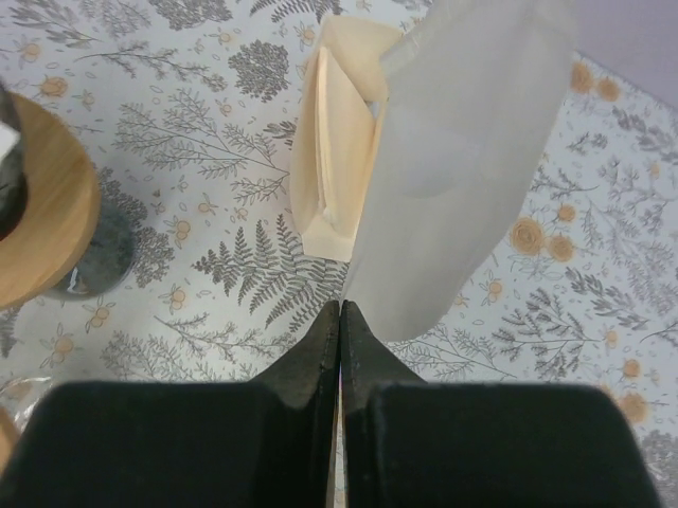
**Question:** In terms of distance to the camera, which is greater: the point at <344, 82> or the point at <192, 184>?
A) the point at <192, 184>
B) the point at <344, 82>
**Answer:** A)

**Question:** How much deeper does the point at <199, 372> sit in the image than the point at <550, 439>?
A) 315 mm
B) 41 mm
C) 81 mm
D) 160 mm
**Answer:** A)

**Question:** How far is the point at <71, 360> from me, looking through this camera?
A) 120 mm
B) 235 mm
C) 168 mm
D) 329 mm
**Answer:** D)

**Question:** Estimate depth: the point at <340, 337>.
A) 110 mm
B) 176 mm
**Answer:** A)

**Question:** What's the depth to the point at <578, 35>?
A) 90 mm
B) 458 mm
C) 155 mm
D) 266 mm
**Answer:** B)

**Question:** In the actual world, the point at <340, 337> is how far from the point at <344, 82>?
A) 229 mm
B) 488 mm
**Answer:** A)

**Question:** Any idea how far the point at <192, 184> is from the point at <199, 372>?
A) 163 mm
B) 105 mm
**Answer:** A)

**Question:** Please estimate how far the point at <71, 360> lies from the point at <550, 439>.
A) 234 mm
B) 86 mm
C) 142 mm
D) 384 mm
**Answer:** D)

